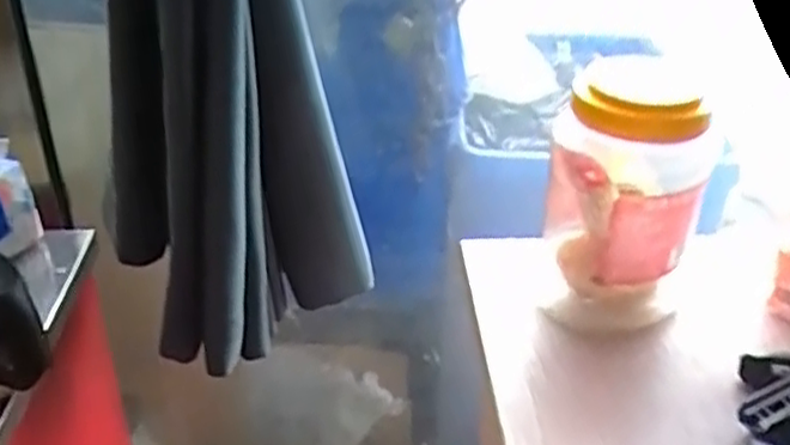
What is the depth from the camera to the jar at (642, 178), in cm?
54.4
